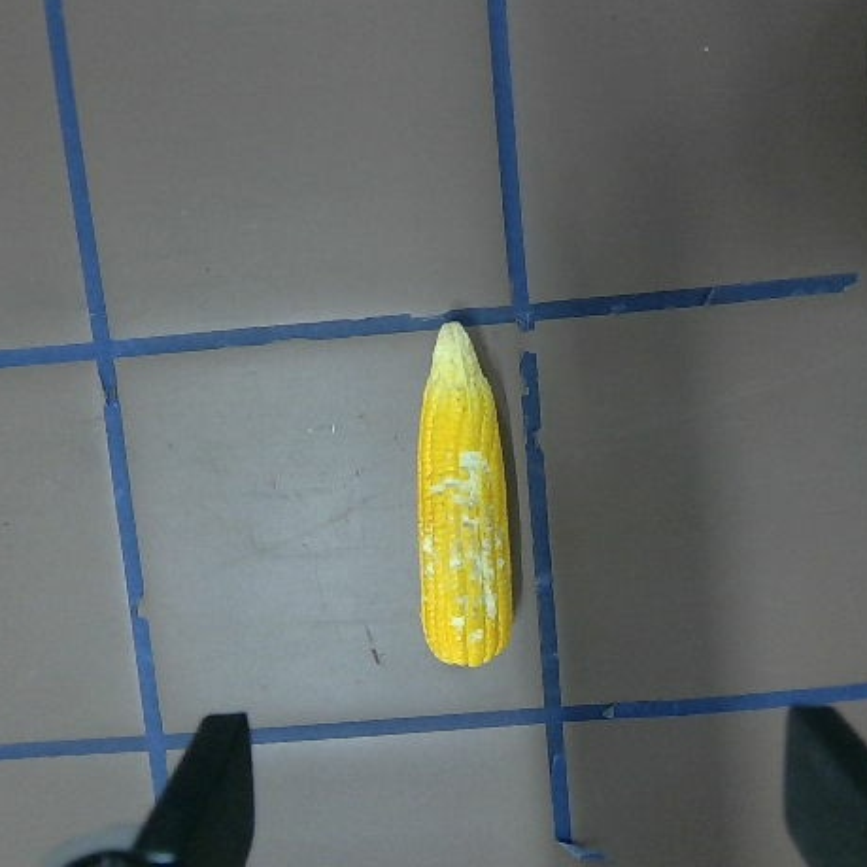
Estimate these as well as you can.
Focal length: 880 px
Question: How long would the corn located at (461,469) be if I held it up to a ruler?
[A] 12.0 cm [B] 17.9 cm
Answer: [B] 17.9 cm

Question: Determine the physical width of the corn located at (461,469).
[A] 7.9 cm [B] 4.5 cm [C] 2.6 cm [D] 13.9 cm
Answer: [B] 4.5 cm

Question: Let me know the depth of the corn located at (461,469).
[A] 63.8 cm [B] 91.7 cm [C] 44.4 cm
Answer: [C] 44.4 cm

